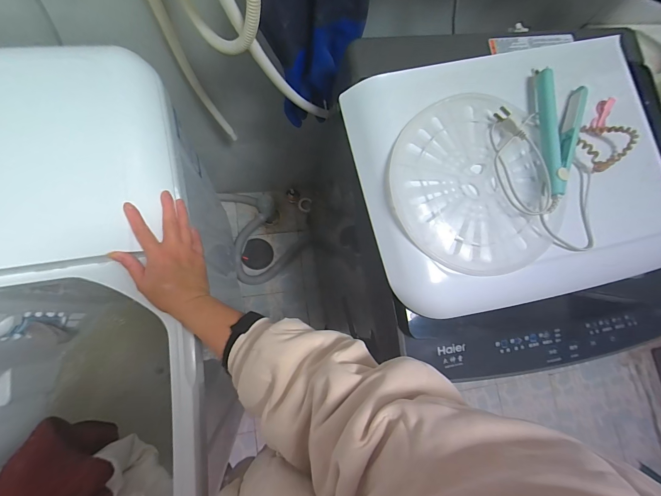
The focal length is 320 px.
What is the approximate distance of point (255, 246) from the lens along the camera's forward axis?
4.252 ft

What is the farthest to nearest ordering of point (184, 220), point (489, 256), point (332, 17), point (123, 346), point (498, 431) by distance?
1. point (123, 346)
2. point (332, 17)
3. point (184, 220)
4. point (489, 256)
5. point (498, 431)

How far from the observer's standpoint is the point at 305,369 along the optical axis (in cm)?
30.0

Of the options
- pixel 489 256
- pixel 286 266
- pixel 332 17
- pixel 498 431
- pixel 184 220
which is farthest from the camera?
pixel 286 266

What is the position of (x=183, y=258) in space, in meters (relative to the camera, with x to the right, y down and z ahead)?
(-0.196, 0.014, 0.428)

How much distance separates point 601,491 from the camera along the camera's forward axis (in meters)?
0.143

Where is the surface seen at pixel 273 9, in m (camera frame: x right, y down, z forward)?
(-0.079, -0.328, 0.440)

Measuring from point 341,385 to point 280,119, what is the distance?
2.745ft

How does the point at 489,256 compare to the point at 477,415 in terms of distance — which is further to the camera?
the point at 489,256

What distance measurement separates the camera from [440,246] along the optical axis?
392 mm

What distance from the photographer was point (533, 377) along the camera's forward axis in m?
1.319

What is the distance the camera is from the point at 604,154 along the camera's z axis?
44.9 cm

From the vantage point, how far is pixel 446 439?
0.630ft

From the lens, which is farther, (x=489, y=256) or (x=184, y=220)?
(x=184, y=220)

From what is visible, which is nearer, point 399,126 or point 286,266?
point 399,126

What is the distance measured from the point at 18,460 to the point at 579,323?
0.789 m

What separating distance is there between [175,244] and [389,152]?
1.014 ft

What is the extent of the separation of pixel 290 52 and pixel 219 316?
435mm

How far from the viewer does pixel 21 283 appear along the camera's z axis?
429 mm

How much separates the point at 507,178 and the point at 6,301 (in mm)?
802

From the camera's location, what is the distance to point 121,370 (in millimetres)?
841

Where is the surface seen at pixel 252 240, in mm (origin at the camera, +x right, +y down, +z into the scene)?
(-317, -31, 1296)

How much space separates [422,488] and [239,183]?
4.100 ft
